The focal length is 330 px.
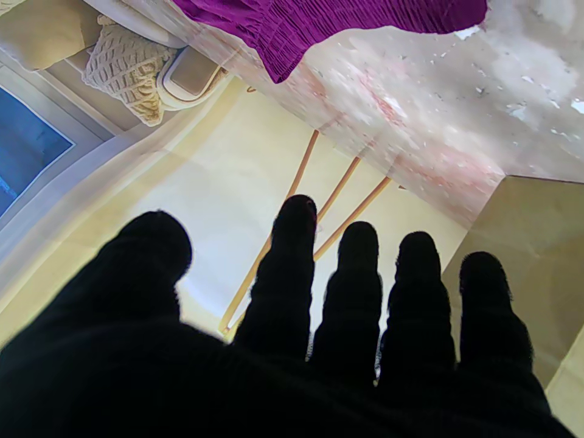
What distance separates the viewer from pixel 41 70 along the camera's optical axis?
0.69 meters

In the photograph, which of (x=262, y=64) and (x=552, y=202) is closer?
(x=552, y=202)

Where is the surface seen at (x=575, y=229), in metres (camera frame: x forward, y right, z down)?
(0.177, 0.166, 0.006)

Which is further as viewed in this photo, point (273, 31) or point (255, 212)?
point (255, 212)

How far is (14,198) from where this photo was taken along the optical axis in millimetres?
618

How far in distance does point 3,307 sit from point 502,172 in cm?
72.9

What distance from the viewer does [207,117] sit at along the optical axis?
2.362 ft

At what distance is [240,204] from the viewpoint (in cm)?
65.8

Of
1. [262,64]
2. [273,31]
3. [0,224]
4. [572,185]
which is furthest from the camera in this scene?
[0,224]

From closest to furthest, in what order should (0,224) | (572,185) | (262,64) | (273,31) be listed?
(572,185)
(273,31)
(262,64)
(0,224)

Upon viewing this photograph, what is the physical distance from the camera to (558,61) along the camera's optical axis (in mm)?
123

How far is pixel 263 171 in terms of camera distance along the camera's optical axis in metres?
0.66

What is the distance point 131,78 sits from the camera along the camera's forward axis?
70.5 centimetres

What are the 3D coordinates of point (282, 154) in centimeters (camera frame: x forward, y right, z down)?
(65.1, -1.6, -12.7)

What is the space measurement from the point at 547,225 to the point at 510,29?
128 millimetres

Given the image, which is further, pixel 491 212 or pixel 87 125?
pixel 87 125

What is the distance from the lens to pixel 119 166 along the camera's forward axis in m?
0.68

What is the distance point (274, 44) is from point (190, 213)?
1.471 feet

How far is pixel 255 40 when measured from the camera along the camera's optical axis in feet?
0.99

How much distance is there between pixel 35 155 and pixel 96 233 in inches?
6.71

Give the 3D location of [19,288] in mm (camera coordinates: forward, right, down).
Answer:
(585, -437, 112)

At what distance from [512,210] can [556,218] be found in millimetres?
35

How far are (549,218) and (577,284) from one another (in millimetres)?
49
